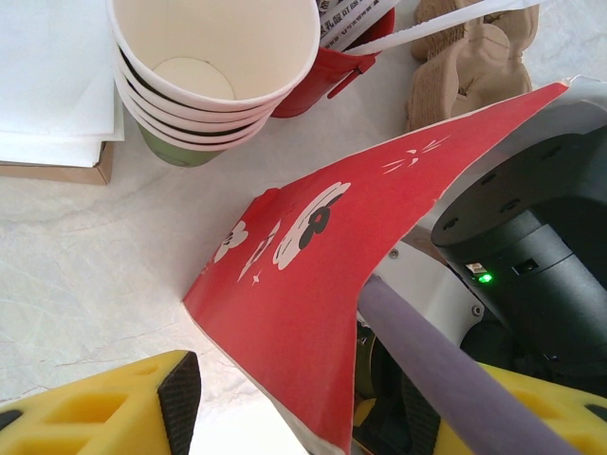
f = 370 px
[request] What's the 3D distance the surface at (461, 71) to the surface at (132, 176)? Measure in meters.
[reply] 0.306 meters
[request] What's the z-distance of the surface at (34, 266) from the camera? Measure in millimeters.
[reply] 266 millimeters
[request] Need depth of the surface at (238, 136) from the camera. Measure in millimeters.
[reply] 202 millimeters
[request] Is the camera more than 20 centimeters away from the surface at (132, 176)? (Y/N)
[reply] Y
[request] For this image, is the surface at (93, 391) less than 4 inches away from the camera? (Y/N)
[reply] Y
